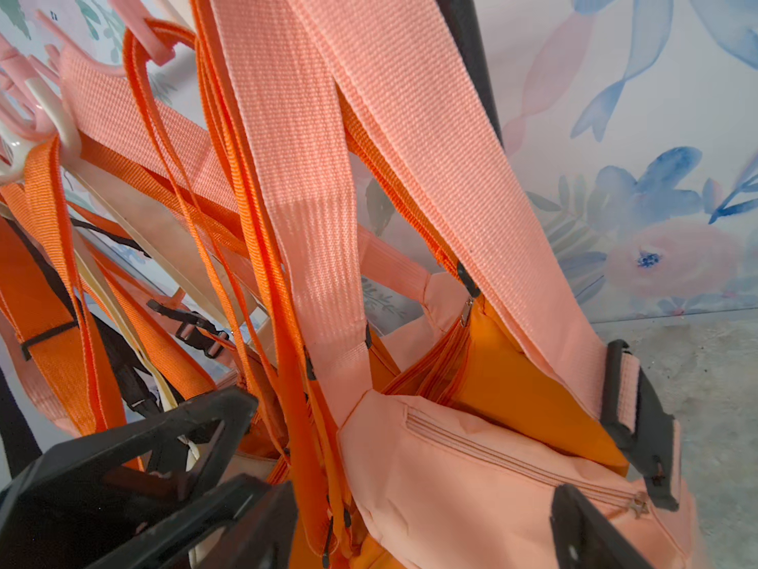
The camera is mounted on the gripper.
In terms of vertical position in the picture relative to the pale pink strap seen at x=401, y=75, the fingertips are further down.
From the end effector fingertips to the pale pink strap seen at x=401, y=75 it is 0.119 metres.
